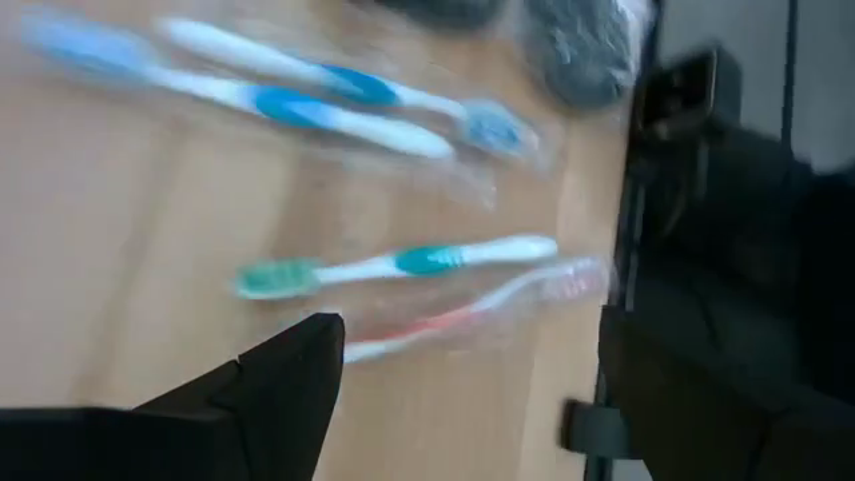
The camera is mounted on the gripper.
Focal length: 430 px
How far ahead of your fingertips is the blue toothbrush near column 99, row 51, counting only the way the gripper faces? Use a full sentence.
To be level with the blue toothbrush near column 99, row 51, the gripper must still advance 8.0 cm.

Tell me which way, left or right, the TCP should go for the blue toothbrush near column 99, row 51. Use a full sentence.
To center on the blue toothbrush near column 99, row 51, the arm must translate left.

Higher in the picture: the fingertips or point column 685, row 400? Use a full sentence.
The fingertips are higher in the picture.

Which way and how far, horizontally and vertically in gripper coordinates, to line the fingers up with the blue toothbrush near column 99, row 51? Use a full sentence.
To center the blue toothbrush near column 99, row 51 on the tool axis, the gripper moves 13.5 cm left and 6.9 cm up.

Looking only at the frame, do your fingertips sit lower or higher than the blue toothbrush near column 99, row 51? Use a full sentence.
The fingertips are lower in the frame.

